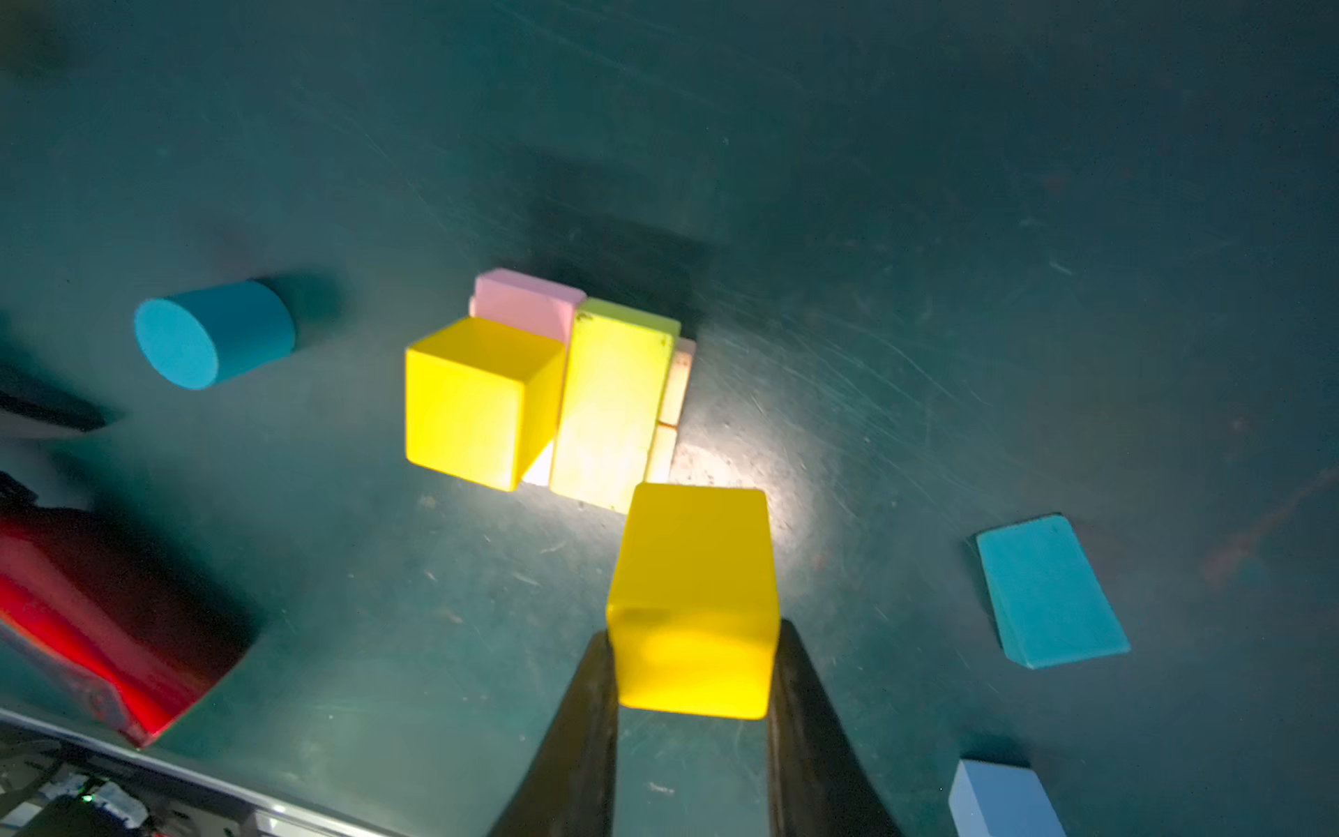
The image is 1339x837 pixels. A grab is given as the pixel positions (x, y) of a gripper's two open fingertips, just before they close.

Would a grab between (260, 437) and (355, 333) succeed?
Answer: No

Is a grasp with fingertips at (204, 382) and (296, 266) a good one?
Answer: Yes

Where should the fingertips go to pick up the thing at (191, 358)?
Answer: [[206, 252], [280, 391]]

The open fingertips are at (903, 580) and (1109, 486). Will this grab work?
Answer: No

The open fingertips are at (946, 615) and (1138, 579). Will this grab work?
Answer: Yes

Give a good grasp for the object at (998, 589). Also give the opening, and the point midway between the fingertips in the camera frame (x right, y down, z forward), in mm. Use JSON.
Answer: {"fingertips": [[960, 614], [1123, 583]], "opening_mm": 53, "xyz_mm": [132, 74, 171]}

